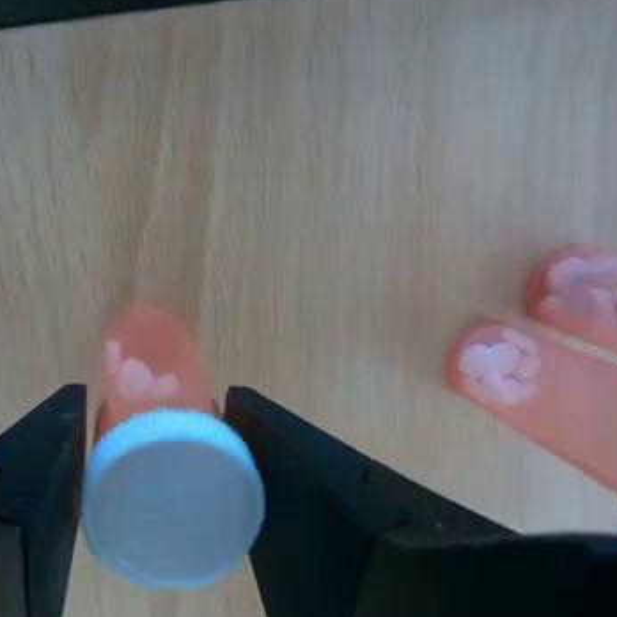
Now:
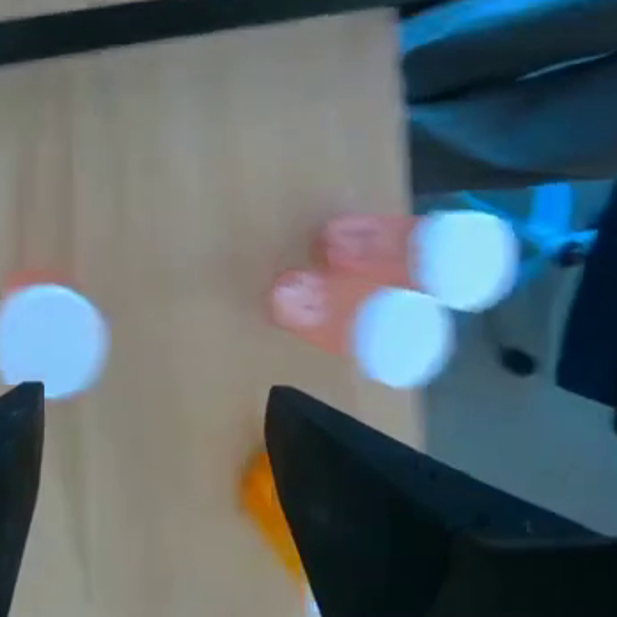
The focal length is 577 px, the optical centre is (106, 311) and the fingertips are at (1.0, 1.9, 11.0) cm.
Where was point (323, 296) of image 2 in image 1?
[535, 365]
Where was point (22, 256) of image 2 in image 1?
[128, 284]
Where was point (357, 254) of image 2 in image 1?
[598, 310]
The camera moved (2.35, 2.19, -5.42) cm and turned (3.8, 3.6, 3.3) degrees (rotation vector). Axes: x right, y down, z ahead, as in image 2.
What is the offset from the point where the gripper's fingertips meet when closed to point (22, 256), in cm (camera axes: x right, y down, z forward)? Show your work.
Match in image 1: (128, 284)
Lens distortion: small
Without the rotation = (128, 284) rotated by (-3.8, -3.6, -3.3) degrees = (91, 322)
Shift in x = 91 - 22 = 69 px
Pixels from centre = 91 - 106 = -15 px
Depth = (focal length × move right - pixels from centre × move ahead) / shift = (577 × 2.35 - (-15) × (-5.42)) / 69 = (1355.95 - 81.3) / 69 = 1274.65 / 69 = 18.5 cm
Right of the camera = (x - centre x) × depth / focal length = (22 - 106) × 18.5 / 577 = -2.7 cm
Down from the camera = (y - centre y) × depth / focal length = (256 - 311) × 18.5 / 577 = -1.8 cm
From the fingertips = (right, down, depth) - fingertips = (-2.7, -1.8, 18.5) - (1.0, 1.9, 11.0) = (-3.7, -3.7, 7.5) cm
Between the fingers? no
